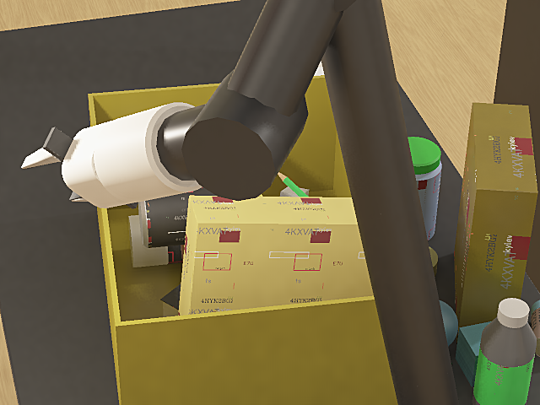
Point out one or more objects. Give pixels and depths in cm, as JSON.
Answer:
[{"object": "bottle", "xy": [505, 357], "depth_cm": 136.5}]

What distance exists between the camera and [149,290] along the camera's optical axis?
61.95 inches

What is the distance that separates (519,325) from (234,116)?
0.581 m

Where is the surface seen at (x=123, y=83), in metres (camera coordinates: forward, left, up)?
(1.925, 0.204, 0.165)

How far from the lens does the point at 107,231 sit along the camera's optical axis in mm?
1391

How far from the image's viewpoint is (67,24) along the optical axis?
205.4 cm

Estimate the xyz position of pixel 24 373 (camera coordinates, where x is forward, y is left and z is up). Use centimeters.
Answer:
(146.9, 26.1, -18.2)

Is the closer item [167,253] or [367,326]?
[367,326]

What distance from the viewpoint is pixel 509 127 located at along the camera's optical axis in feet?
4.826

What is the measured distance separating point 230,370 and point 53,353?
0.249 meters

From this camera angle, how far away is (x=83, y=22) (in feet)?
6.755

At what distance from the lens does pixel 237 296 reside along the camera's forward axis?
1.375 m

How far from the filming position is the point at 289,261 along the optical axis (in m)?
1.369

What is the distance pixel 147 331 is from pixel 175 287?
0.951 ft

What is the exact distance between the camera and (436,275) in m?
1.606

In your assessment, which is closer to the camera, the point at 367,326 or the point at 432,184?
the point at 367,326

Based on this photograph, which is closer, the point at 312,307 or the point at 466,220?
the point at 312,307

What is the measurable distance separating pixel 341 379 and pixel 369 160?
1.488 feet
